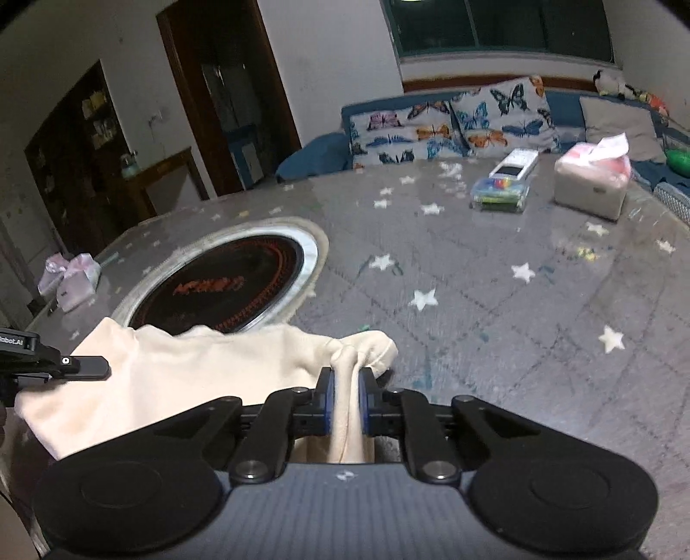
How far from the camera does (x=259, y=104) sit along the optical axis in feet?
11.362

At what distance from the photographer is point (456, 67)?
6.039 ft

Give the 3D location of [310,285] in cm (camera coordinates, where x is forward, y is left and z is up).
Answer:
(29.7, 3.2, 1.1)

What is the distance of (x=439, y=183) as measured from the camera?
425 millimetres

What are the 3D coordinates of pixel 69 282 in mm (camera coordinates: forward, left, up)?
(422, 500, 29)

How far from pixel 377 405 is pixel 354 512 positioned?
5.3cm

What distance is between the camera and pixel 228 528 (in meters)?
0.039

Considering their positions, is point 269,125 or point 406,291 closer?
point 406,291

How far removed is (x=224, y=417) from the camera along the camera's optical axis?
77 mm

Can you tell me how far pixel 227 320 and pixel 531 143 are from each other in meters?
1.890

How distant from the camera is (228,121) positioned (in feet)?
11.088

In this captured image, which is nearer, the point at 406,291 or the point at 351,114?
the point at 406,291

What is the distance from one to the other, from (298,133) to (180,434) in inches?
92.97

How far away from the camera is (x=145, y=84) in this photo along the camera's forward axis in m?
1.913

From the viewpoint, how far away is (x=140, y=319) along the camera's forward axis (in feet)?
1.101

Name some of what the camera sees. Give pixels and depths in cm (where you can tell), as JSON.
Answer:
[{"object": "round black hob", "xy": [224, 284], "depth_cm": 34.9}, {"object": "desk", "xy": [496, 310], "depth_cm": 21.2}, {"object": "clear case", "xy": [500, 194]}, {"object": "cloth", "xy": [181, 379]}]

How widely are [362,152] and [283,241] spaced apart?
1.515 metres

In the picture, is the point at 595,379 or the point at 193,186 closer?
the point at 595,379
